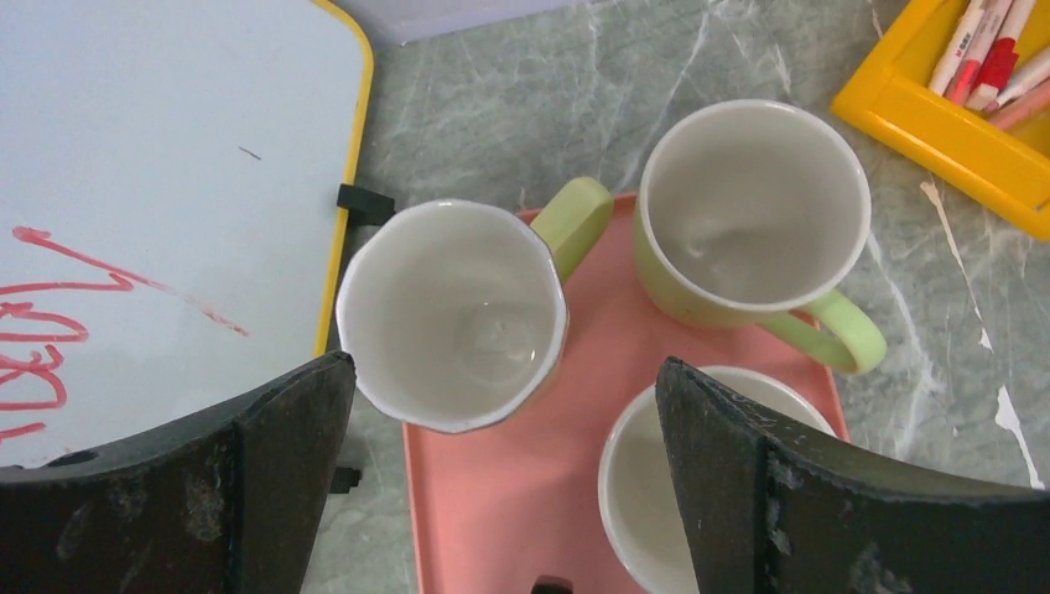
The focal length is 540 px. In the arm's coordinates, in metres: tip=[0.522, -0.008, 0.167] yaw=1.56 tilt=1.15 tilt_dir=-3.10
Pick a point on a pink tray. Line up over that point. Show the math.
Pink tray: pixel (500, 479)
Going straight down, the gripper lands at: (543, 400)
Offset right in the picture ≈ -0.024 m
Offset up in the picture ≈ -0.040 m
Picture right, in the arm's axes = (cos(yaw), sin(yaw)) = (cos(1.56), sin(1.56)) = (0.011, 1.000)
Picture up, in the arm's axes = (-sin(yaw), cos(yaw)) = (-1.000, 0.011)
Move = offset right × picture right + offset up × picture up = -0.024 × (0.011, 1.000) + (-0.040) × (-1.000, 0.011) = (0.040, -0.024) m
Goal = tip + move = (0.522, -0.008) + (0.040, -0.024) = (0.562, -0.032) m
Distance to move = √(0.040² + (-0.024)²) = 0.047 m
Already lined up (within 0.02 m)? 0.047 ≥ 0.02, so no
